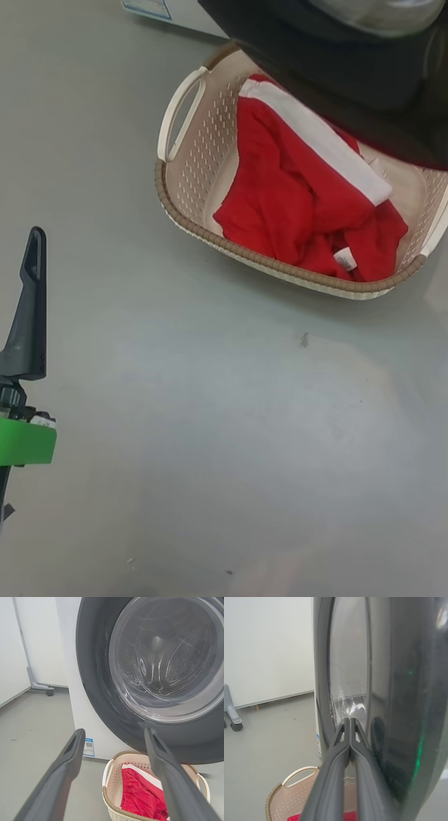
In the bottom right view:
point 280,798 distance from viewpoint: 42 cm
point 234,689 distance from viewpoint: 94 cm
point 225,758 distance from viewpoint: 73 cm
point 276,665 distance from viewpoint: 101 cm
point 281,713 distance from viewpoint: 114 cm
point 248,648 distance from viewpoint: 90 cm
